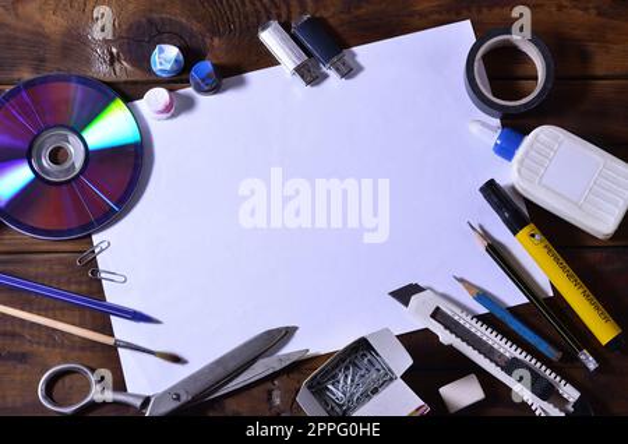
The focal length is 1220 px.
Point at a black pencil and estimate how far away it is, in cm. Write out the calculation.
Position in the image: (535, 299)
Edge pixels: (468, 222), (595, 369)
Apparent span = sqrt((595 - 468)^2 + (369 - 222)^2) = 194 px
Actual span: about 14.2 cm
Distance = focal length * actual span / apparent span = 1220 * 14.2 / 194 = 89.3 cm
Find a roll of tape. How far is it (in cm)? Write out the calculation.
Position in the image: (482, 80)
Edge pixels: (466, 90), (550, 55)
Apparent span = sqrt((550 - 466)^2 + (90 - 55)^2) = 91 px
Actual span: about 6.7 cm
Distance = focal length * actual span / apparent span = 1220 * 6.7 / 91 = 89.8 cm
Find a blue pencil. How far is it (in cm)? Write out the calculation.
Position in the image: (511, 320)
Edge pixels: (454, 277), (558, 359)
Apparent span = sqrt((558 - 454)^2 + (359 - 277)^2) = 132 px
Actual span: about 9.7 cm
Distance = focal length * actual span / apparent span = 1220 * 9.7 / 132 = 89.7 cm
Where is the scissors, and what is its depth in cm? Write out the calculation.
Position in the image: (191, 386)
Edge pixels: (43, 405), (306, 352)
Apparent span = sqrt((306 - 43)^2 + (405 - 352)^2) = 268 px
Actual span: about 19.3 cm
Distance = focal length * actual span / apparent span = 1220 * 19.3 / 268 = 87.9 cm
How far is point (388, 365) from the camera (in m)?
0.870
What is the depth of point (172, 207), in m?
0.904
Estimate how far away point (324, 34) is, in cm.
91.2
